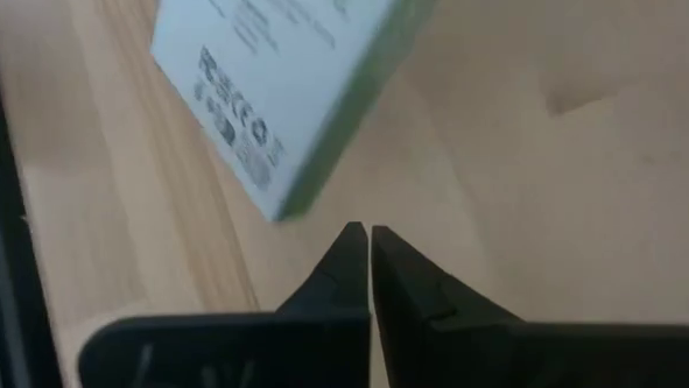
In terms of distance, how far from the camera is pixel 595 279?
0.14m

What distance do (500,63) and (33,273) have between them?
223 mm

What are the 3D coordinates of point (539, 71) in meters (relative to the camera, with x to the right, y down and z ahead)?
(0.080, -0.050, 0.155)

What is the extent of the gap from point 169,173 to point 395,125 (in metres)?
0.10

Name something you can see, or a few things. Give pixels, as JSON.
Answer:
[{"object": "packet", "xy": [282, 73]}]

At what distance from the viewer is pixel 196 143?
0.17 meters

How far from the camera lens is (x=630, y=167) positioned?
0.15 metres

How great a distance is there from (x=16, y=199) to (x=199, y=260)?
0.313 ft

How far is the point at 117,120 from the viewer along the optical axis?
0.17 metres

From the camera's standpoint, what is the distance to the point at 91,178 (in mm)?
169

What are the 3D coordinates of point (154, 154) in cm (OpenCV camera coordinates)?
(-8.5, -1.8, 16.8)

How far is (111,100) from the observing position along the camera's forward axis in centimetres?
17.4

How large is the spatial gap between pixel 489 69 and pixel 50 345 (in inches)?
8.73

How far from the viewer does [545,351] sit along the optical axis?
0.126 ft

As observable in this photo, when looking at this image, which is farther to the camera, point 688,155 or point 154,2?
point 154,2

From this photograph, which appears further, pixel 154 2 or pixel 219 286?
pixel 154 2

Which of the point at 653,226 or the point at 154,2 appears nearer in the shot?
the point at 653,226

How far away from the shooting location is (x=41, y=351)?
16.0 cm
